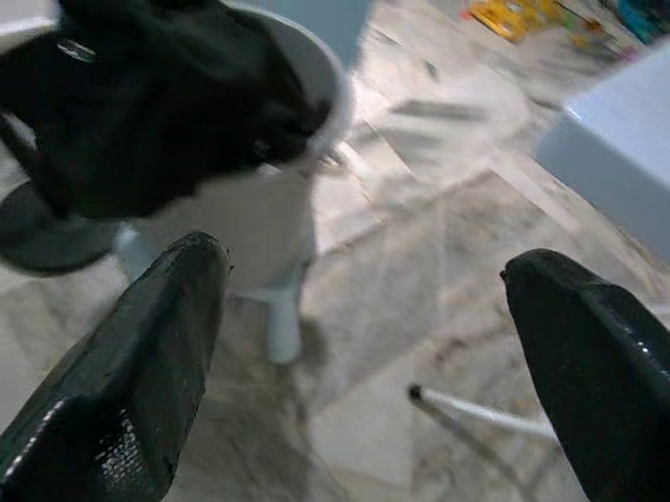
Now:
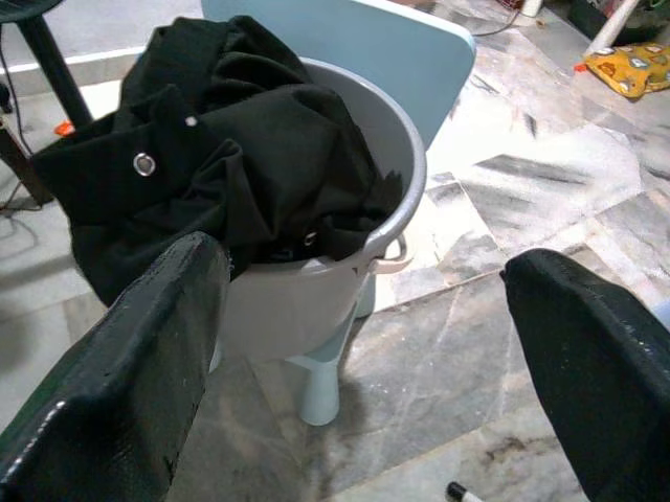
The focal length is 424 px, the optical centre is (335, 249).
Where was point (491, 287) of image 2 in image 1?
[418, 217]
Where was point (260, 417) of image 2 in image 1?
[228, 367]
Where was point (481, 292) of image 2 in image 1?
[411, 224]
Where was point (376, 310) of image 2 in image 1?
[321, 255]
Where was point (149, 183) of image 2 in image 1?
moved
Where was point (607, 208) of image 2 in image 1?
[505, 137]
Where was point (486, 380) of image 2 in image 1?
[426, 297]
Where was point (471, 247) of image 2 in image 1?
[396, 186]
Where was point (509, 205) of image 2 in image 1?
[422, 144]
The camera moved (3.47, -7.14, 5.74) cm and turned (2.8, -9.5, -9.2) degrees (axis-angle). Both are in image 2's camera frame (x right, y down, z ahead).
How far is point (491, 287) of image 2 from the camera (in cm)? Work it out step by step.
Match in image 1: (418, 217)
Lens distortion: small
Corrected for the turn = (418, 217) rotated by (-2.8, 9.5, 9.2) degrees = (496, 257)
Shift in y = 257 - 287 = -30 px
Pixels from centre = 257 - 249 = 8 px
Depth = (focal length · move down - pixels from centre · move ahead) / shift = (424 · (-7.14) - 8 · 5.74) / (-30) = (-3027.36 - 45.92) / (-30) = -3073.28 / (-30) = 102.4 cm
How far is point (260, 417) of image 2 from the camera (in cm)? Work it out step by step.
Match in image 1: (228, 367)
Lens distortion: small
Corrected for the turn = (228, 367) rotated by (-2.8, 9.5, 9.2) degrees = (281, 373)
Shift in y = 373 - 417 = -44 px
Pixels from centre = 373 - 249 = 124 px
Depth = (focal length · move down - pixels from centre · move ahead) / shift = (424 · (-7.14) - 124 · 5.74) / (-44) = (-3027.36 - 711.76) / (-44) = -3739.12 / (-44) = 85.0 cm
